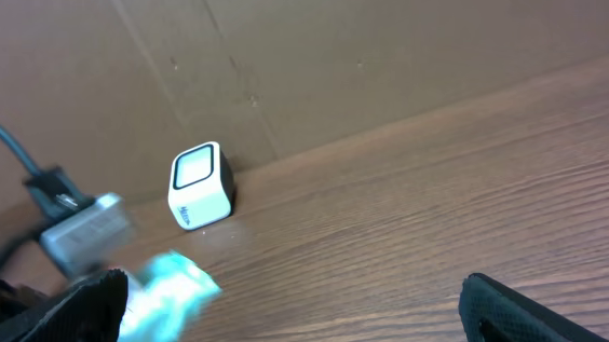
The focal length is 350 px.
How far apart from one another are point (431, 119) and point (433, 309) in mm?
350

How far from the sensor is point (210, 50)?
1.869 ft

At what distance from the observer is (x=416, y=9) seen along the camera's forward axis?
0.512 m

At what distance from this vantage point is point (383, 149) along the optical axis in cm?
53.8

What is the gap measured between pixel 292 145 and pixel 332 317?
37.8 cm

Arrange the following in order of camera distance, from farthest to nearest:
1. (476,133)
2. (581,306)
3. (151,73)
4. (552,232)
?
(151,73), (476,133), (552,232), (581,306)

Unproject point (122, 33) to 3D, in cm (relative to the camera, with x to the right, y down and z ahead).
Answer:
(-30.5, -23.0, 57.0)

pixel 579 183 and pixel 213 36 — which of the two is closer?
pixel 579 183

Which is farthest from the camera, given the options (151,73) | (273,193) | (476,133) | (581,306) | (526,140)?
(151,73)

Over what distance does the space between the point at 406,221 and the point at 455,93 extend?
0.292 m

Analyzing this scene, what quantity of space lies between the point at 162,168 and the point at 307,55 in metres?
0.369

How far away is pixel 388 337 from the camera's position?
277mm

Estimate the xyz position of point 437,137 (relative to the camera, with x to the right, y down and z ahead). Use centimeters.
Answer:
(19.2, -4.8, 50.8)

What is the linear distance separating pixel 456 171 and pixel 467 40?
0.231m

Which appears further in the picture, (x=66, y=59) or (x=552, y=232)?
(x=66, y=59)

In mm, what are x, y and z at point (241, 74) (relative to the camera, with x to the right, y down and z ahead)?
(-107, -163, 586)

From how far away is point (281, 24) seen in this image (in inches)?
21.28

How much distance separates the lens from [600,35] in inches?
19.96

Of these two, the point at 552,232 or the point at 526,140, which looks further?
the point at 526,140

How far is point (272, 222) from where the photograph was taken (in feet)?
1.572

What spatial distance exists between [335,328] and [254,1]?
1.529 feet

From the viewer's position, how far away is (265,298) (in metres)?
0.362

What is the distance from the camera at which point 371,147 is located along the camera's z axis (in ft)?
1.833
